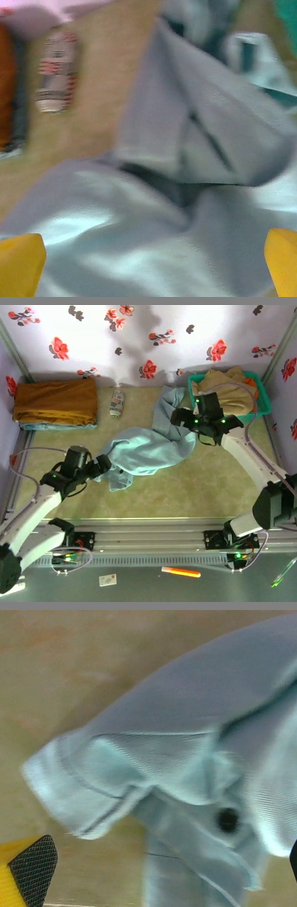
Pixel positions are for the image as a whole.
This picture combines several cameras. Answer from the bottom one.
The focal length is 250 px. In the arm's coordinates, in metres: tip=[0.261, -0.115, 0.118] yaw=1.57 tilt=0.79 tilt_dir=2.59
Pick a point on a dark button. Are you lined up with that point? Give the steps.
Dark button: at (227, 820)
Where the gripper would land, going straight down: (120, 816)
Offset right in the image ~ 0.087 m
Offset up in the image ~ -0.006 m
Image right, in the arm's axes = (cos(yaw), sin(yaw)) = (cos(1.57), sin(1.57)) = (0.001, 1.000)
Image up, in the arm's axes = (-sin(yaw), cos(yaw)) = (-1.000, 0.001)
Move = offset right * image right + offset up * image up = 0.087 * (0.001, 1.000) + (-0.006) * (-1.000, 0.001) = (0.006, 0.087) m
New position = tip + move = (0.261, -0.115) + (0.006, 0.087) = (0.267, -0.028) m
Length of the move = sqrt(0.006**2 + 0.087**2) = 0.087 m
Lined up (within 0.02 m)? 0.087 >= 0.02, so no
